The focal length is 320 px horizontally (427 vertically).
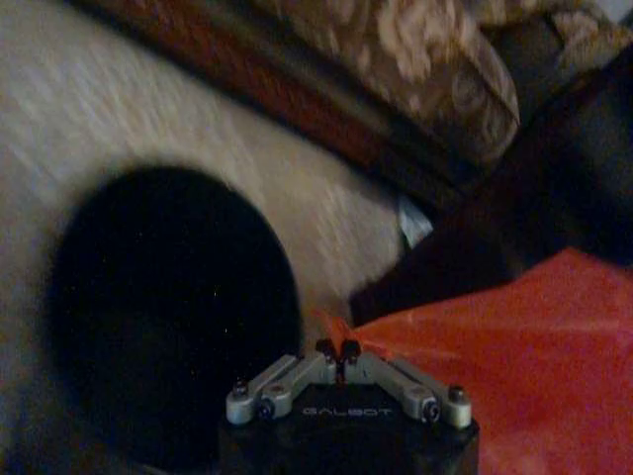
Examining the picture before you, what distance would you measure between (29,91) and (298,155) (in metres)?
0.569

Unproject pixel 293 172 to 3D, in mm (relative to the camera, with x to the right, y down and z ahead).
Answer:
(-77, -136, 871)

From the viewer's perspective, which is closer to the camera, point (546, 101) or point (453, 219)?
point (453, 219)

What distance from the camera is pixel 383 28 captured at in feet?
2.156

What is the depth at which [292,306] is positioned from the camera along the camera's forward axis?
35.3 cm

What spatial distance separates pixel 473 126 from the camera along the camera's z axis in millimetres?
913

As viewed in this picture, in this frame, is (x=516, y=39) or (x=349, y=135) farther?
(x=516, y=39)

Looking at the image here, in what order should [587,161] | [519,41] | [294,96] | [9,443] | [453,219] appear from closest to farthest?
[9,443] → [587,161] → [453,219] → [294,96] → [519,41]

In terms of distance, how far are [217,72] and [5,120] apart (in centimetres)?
36.6

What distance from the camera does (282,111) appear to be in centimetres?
81.3

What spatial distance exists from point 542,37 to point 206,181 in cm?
112.3

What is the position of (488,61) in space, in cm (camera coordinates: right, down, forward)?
(43.8, -35.1, 84.5)

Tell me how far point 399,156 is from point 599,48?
1.995ft

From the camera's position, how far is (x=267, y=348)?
37.7 cm

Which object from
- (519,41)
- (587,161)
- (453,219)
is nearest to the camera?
(587,161)

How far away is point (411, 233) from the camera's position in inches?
46.07

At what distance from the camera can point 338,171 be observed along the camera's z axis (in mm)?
1019

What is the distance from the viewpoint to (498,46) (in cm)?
105.8

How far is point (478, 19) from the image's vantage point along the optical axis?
1.011 meters

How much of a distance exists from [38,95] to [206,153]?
0.279 m

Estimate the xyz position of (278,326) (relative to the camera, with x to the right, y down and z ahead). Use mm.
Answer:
(-50, 74, 367)

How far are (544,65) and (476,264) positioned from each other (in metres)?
0.694

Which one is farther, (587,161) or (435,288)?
(435,288)
